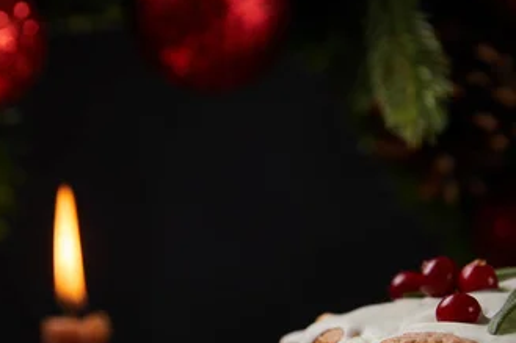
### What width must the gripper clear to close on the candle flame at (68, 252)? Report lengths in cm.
1.0 centimeters

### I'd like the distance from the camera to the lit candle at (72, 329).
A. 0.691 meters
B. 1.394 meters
A. 0.691 meters

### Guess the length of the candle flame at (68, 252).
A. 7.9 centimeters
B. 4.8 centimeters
B. 4.8 centimeters

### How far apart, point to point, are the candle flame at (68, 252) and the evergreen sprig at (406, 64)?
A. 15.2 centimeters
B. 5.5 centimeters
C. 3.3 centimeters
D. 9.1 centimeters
A. 15.2 centimeters

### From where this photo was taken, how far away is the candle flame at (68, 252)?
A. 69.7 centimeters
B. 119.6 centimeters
A. 69.7 centimeters

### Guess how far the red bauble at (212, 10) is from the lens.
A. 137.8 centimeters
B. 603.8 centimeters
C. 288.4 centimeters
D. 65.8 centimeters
D. 65.8 centimeters

